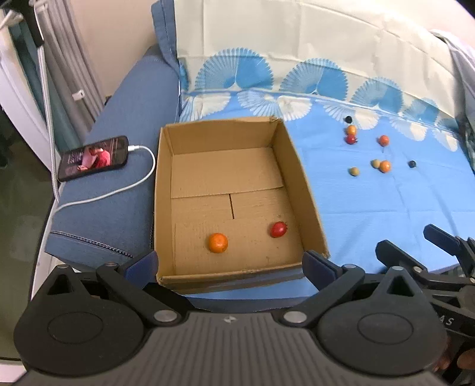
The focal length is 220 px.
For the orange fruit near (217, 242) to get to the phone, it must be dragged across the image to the left.
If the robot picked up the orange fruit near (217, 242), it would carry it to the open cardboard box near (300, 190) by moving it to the right in the frame.
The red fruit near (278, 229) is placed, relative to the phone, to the right in this shot.
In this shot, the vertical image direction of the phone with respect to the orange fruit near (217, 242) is up.
